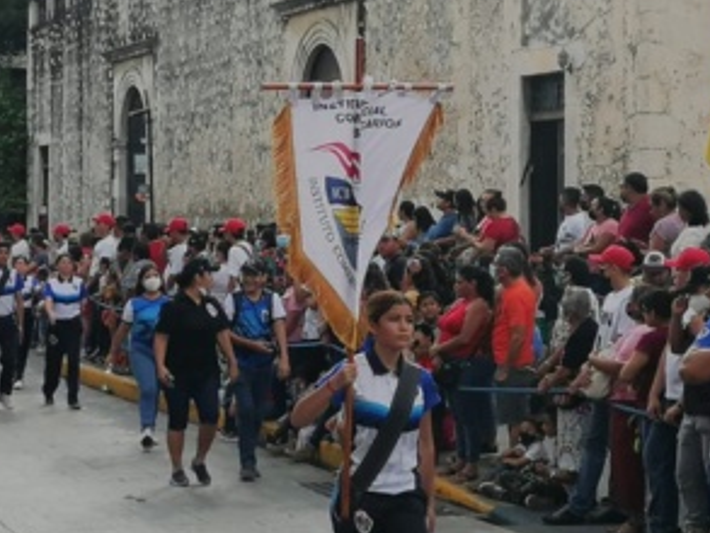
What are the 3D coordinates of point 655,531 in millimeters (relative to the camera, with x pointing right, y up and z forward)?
(1683, -1485, 10567)

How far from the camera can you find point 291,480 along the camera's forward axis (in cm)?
1396

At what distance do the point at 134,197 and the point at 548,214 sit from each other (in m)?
15.7

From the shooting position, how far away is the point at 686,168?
56.3 ft

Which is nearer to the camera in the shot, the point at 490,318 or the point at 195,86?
the point at 490,318

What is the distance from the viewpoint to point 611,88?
17.6 meters

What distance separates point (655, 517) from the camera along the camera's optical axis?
10.6 m

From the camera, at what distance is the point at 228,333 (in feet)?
46.8

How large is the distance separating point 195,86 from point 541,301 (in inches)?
614

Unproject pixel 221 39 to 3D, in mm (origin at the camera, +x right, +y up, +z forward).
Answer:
(-2060, 3503, 29082)

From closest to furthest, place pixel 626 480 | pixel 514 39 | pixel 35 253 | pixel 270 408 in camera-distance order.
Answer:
pixel 626 480 → pixel 270 408 → pixel 514 39 → pixel 35 253

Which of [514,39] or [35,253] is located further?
[35,253]

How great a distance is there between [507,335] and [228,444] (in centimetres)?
408

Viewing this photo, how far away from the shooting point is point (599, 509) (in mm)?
11643

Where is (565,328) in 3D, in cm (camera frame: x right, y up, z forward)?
(134, -39, 1200)

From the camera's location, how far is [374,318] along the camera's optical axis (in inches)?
295

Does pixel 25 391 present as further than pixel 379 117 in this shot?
Yes

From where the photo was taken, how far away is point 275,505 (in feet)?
41.8

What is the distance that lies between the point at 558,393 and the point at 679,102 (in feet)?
20.1

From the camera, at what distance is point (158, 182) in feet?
106

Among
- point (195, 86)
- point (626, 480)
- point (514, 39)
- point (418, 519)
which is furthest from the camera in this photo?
point (195, 86)

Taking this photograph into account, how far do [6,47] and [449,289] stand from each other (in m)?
31.1

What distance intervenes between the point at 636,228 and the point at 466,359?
2277 mm
